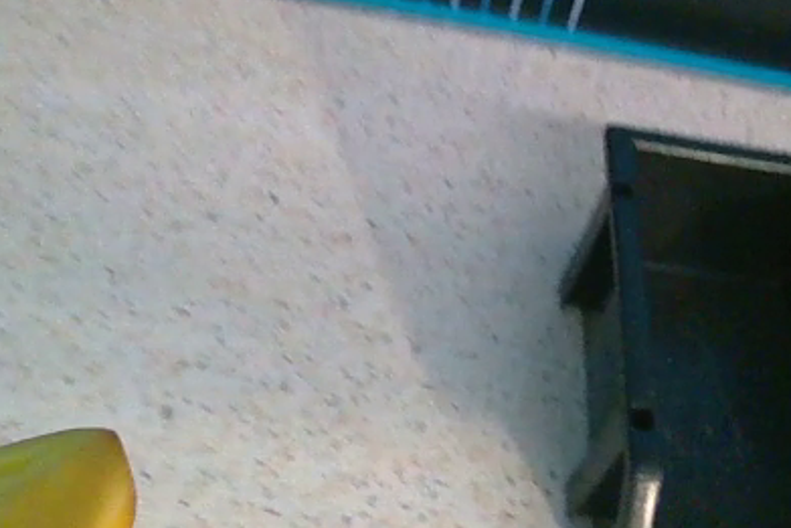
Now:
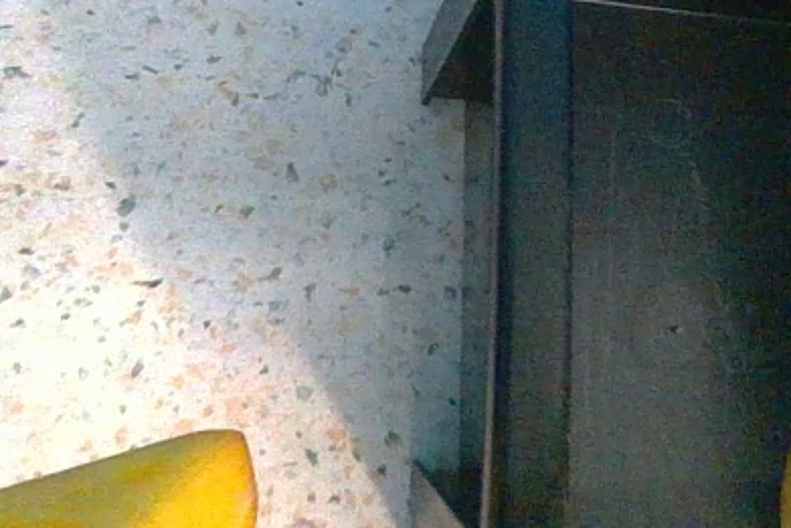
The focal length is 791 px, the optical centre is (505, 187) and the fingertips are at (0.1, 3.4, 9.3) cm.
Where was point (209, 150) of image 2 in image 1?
[454, 326]
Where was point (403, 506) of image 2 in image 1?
[561, 512]
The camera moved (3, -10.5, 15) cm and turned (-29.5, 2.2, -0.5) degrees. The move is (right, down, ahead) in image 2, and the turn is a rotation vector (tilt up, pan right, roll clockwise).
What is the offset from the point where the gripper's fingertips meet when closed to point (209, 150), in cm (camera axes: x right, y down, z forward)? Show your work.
In image 1: (454, 326)
Lens distortion: small
With the camera's turn undone = (454, 326) rotated by (29.5, -2.2, 0.5) degrees = (420, -95)
Disparity in y = -95 - 150 = -245 px
Pixels from centre = -95 - 187 = -282 px
Depth = (focal length · move down - pixels from centre · move ahead) / disparity = (791 · (-10.5) - (-282) · 15) / (-245) = (-8305.5 - (-4230)) / (-245) = -4075.5 / (-245) = 16.6 cm
Right of the camera = (x - centre x) · depth / focal length = (209 - 505) · 16.6 / 791 = -6.2 cm
Down from the camera = (y - centre y) · depth / focal length = (150 - 187) · 16.6 / 791 = -0.8 cm
Offset = (right, down, depth) - fingertips = (-6.2, -0.8, 16.6) - (0.1, 3.4, 9.3) = (-6.3, -4.2, 7.3) cm
Would the fingertips close on that exact spot? no
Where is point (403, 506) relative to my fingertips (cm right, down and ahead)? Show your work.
In image 1: (561, 512)
Lens distortion: small
With the camera's turn undone = (561, 512) rotated by (29.5, -2.2, 0.5) degrees = (526, 88)
Disparity in y = 88 - 506 = -418 px
Pixels from centre = 88 - 187 = -99 px
Depth = (focal length · move down - pixels from centre · move ahead) / disparity = (791 · (-10.5) - (-99) · 15) / (-418) = (-8305.5 - (-1485)) / (-418) = -6820.5 / (-418) = 16.3 cm
Right of the camera = (x - centre x) · depth / focal length = (403 - 505) · 16.3 / 791 = -2.1 cm
Down from the camera = (y - centre y) · depth / focal length = (506 - 187) · 16.3 / 791 = 6.6 cm
Offset = (right, down, depth) - fingertips = (-2.1, 6.6, 16.3) - (0.1, 3.4, 9.3) = (-2.2, 3.2, 7.0) cm
Would the fingertips close on that exact spot? no
